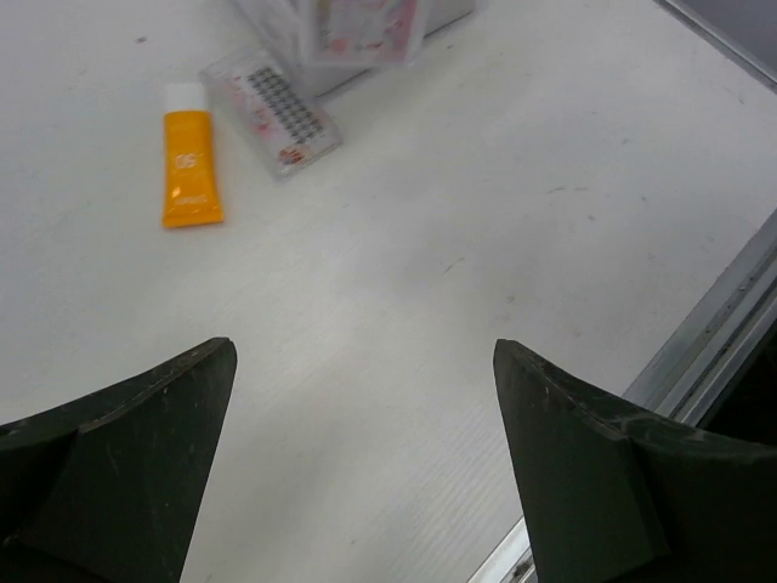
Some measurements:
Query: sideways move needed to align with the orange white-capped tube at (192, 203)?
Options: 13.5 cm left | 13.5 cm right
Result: 13.5 cm left
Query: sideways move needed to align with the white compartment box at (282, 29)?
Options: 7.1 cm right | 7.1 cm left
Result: 7.1 cm left
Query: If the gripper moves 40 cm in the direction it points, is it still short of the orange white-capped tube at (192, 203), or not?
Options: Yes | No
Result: No
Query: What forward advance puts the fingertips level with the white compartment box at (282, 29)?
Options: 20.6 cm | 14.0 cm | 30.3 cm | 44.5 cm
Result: 30.3 cm
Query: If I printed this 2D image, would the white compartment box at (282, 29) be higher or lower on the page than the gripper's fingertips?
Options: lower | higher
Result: higher
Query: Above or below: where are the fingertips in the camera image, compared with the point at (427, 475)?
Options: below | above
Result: above
